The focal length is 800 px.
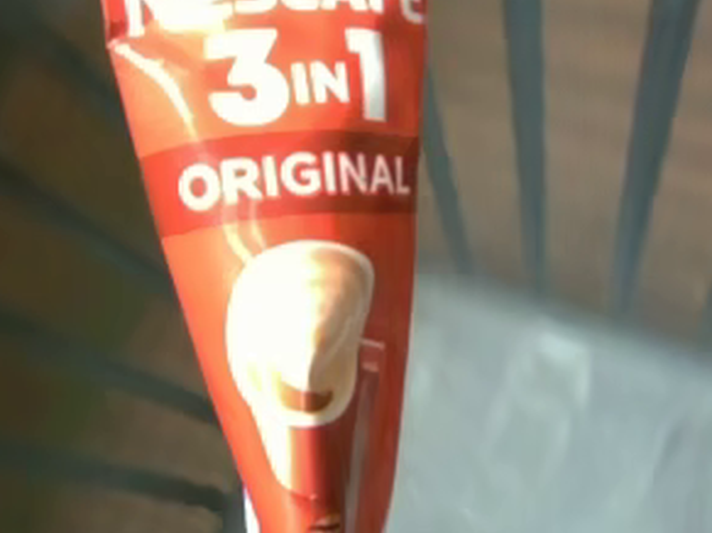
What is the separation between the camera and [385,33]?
0.255ft

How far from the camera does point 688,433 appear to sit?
32.8cm

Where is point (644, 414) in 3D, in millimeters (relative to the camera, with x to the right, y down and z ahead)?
(123, 63, 336)

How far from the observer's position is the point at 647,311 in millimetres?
312

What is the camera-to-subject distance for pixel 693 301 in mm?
290

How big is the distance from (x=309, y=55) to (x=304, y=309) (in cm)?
2.4

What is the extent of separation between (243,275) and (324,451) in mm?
18

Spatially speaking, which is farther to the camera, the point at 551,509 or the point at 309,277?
the point at 551,509

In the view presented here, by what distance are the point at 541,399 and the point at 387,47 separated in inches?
11.66

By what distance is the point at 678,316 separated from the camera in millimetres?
305

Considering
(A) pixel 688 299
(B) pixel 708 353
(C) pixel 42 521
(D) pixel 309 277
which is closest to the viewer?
(D) pixel 309 277

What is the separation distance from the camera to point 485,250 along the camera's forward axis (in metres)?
0.315

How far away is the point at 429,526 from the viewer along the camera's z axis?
0.346m

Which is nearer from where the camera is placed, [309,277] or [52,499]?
[309,277]

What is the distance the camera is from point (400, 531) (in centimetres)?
34.8

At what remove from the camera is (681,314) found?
0.302 meters

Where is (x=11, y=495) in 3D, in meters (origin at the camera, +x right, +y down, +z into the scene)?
(-0.102, 0.068, 0.228)

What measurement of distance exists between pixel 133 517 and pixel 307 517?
0.755 feet

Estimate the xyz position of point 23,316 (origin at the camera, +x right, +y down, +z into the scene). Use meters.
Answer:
(-0.091, 0.014, 0.216)

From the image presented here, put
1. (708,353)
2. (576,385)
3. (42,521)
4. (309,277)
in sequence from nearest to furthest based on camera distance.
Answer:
(309,277)
(42,521)
(708,353)
(576,385)

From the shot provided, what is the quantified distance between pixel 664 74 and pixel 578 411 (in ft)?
0.645
